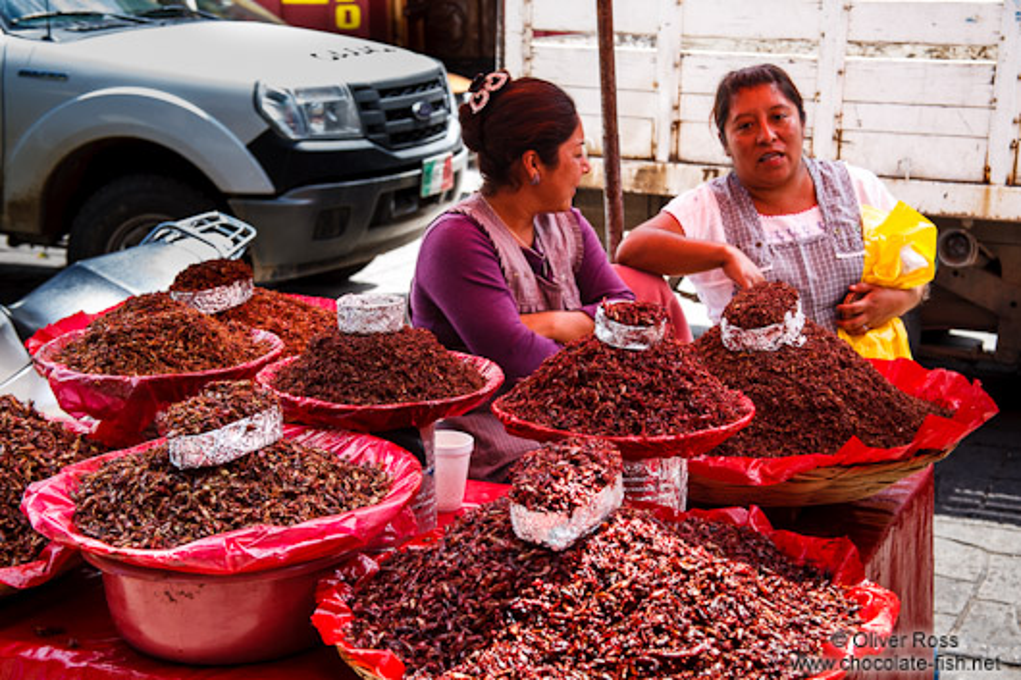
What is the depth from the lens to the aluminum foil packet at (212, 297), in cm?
230.1
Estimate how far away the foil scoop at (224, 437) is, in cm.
146.9
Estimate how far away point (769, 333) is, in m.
2.053
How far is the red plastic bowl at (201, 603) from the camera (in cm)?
143.0
